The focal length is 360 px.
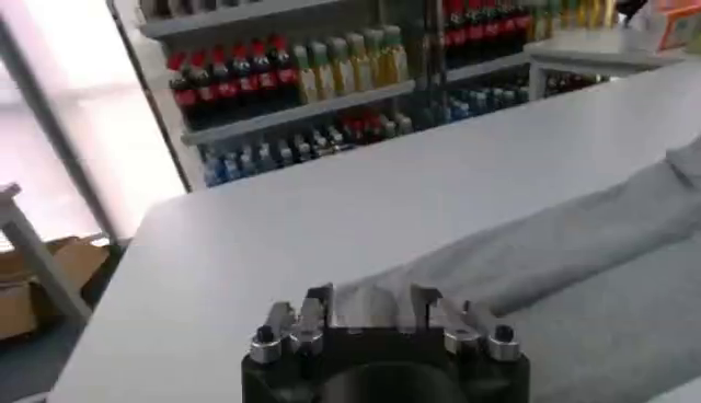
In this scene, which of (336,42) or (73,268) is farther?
(73,268)

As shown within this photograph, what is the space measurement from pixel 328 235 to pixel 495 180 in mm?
234

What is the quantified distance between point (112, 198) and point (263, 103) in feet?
3.751

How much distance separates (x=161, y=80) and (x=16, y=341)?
127.9cm

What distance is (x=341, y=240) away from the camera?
41.6 cm

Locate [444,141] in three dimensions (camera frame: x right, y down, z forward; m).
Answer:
(0.160, -0.111, 0.623)

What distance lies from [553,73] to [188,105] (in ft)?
4.931

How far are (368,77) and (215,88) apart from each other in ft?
1.795

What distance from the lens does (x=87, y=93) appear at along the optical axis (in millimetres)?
1658

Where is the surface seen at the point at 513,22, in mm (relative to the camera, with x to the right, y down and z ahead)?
(639, -726, 1418)

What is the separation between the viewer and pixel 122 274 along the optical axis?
43.2cm

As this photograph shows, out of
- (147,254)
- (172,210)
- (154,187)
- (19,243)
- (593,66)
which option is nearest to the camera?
(147,254)

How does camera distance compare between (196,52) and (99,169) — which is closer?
(196,52)

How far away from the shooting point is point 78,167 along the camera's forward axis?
1755mm

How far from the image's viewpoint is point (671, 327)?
246 millimetres

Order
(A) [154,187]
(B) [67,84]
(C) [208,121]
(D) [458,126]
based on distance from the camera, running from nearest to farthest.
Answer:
1. (D) [458,126]
2. (C) [208,121]
3. (B) [67,84]
4. (A) [154,187]

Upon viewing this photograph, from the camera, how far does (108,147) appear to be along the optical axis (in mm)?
1773

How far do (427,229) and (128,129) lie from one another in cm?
184.2

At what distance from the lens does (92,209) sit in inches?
72.70

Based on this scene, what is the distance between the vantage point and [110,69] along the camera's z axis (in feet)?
5.382

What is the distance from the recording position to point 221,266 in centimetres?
41.0

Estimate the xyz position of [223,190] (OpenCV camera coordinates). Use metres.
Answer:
(-0.212, -0.027, 0.601)
